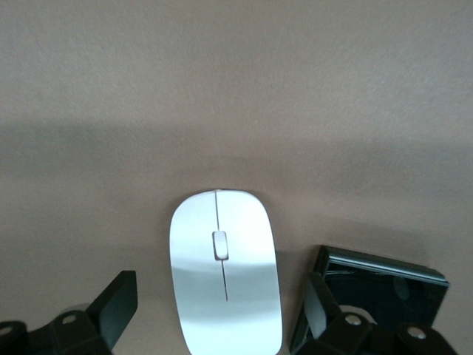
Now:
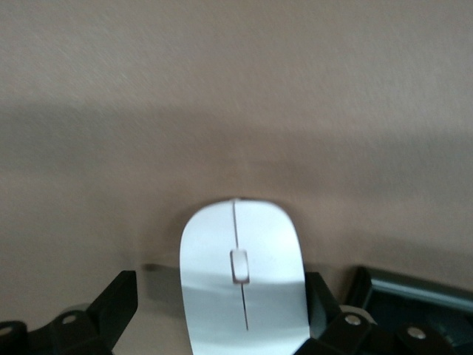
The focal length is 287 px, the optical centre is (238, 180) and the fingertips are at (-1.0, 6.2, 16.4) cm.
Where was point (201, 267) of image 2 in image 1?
[187, 248]
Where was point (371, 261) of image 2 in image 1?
[331, 240]
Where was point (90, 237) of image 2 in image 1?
[92, 231]
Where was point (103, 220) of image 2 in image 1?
[103, 216]
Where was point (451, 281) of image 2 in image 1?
[399, 256]
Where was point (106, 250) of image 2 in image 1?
[106, 242]
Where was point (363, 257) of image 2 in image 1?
[324, 236]
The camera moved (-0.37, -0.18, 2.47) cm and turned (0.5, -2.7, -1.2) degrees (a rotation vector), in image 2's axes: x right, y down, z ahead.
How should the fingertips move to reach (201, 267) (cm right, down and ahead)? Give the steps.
In image 1: (187, 248)
Lens distortion: small
Corrected for the turn = (187, 248) rotated by (-0.5, 2.7, 1.2) degrees = (199, 249)
Disparity in y = 249 − 267 = -18 px
Pixels from centre = 249 − 180 = 69 px
Depth = (focal length × move down − pixels from centre × move ahead) ÷ disparity = (287 × (-0.18) − 69 × 2.47) ÷ (-18) = (-51.66 − 170.43) ÷ (-18) = -222.09 ÷ (-18) = 12.3 cm
Right of the camera = (x − centre x) × depth ÷ focal length = (201 − 238) × 12.3 ÷ 287 = -1.6 cm
Down from the camera = (y − centre y) × depth ÷ focal length = (267 − 180) × 12.3 ÷ 287 = 3.7 cm
Offset = (right, down, depth) − fingertips = (-1.6, 3.7, 12.3) − (-1.0, 6.2, 16.4) = (-0.6, -2.5, -4.1) cm
Between the fingers? no
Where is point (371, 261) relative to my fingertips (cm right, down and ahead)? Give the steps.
In image 1: (331, 240)
Lens distortion: small
Corrected for the turn = (331, 240) rotated by (-0.5, 2.7, 1.2) degrees = (345, 246)
Disparity in x = 345 − 371 = -26 px
Pixels from centre = 345 − 238 = 107 px
Depth = (focal length × move right − pixels from centre × move ahead) ÷ disparity = (287 × (-0.37) − 107 × 2.47) ÷ (-26) = (-106.19 − 264.29) ÷ (-26) = -370.48 ÷ (-26) = 14.2 cm
Right of the camera = (x − centre x) × depth ÷ focal length = (371 − 238) × 14.2 ÷ 287 = 6.6 cm
Down from the camera = (y − centre y) × depth ÷ focal length = (261 − 180) × 14.2 ÷ 287 = 4.0 cm
Offset = (right, down, depth) − fingertips = (6.6, 4.0, 14.2) − (-1.0, 6.2, 16.4) = (7.6, -2.2, -2.2) cm
Between the fingers? no
